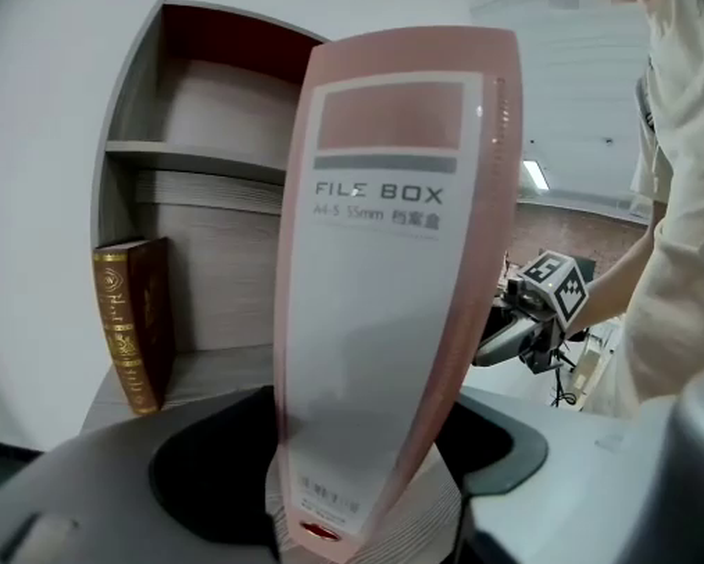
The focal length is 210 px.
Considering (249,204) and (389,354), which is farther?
(249,204)

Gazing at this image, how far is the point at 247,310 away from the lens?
0.396 m

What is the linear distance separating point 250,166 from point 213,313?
0.278 metres

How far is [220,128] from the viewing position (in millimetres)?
277

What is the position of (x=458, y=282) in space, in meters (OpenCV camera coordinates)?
(0.030, 0.000, 0.055)

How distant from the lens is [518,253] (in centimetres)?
378.8

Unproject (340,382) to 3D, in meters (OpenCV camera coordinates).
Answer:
(-0.004, 0.036, 0.070)

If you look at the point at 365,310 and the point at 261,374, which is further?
the point at 261,374

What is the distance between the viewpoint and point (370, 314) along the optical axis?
2.42 inches

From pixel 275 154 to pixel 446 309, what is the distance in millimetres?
410

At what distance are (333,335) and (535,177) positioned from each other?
169.72 inches

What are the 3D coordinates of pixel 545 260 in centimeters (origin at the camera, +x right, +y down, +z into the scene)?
(27.5, -3.3, 23.6)

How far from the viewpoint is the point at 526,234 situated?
3.648 meters

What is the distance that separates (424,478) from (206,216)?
0.512 meters

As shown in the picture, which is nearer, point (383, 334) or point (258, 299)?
point (383, 334)

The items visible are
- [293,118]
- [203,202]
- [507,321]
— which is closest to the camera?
[507,321]

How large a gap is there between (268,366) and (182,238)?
10.96 inches

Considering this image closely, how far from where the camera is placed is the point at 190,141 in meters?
0.258

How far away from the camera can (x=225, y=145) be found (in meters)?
0.292

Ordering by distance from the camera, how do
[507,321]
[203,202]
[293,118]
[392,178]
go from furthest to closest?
1. [293,118]
2. [203,202]
3. [507,321]
4. [392,178]

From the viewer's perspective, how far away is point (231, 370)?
1.078 feet

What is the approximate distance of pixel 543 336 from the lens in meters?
0.208

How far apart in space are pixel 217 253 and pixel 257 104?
0.280 m
